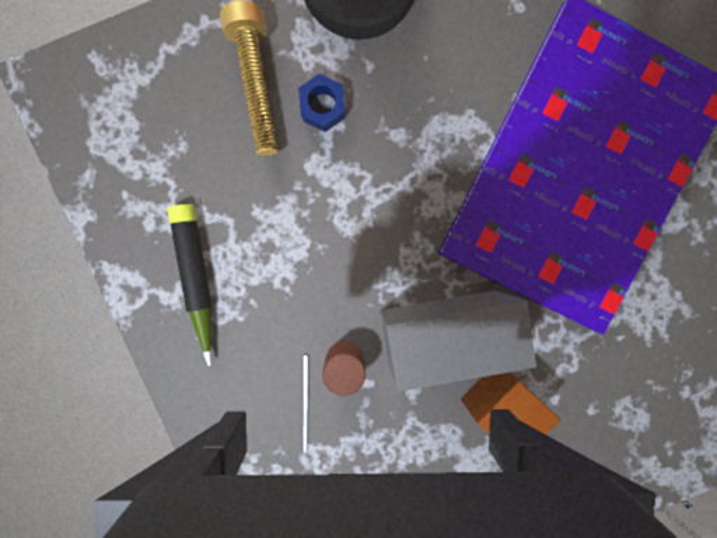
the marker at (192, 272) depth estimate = 0.27 metres.
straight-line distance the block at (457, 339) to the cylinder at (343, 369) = 0.08 metres.
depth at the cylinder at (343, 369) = 0.26 metres.
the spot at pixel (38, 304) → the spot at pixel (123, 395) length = 0.34 metres.
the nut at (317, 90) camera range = 0.27 metres.
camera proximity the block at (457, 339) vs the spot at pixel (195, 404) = The block at (457, 339).
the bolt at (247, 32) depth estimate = 0.26 metres.
